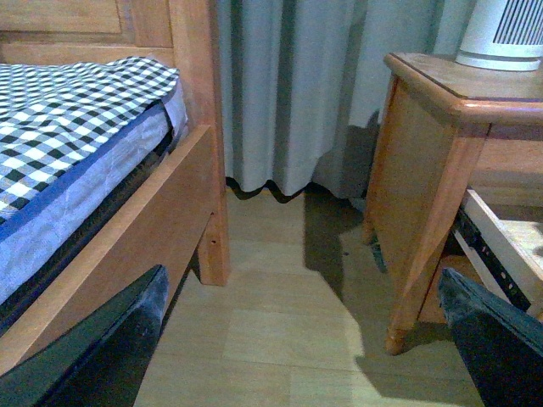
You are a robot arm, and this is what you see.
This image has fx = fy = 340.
sideways offset the drawer at column 501, row 235 vs gripper
I need it in centimetres. Positive means left.
-24.2
Project the fingertip-to-drawer at column 501, row 235 vector onto the approach axis: how long is it, in centimetres?
22.4
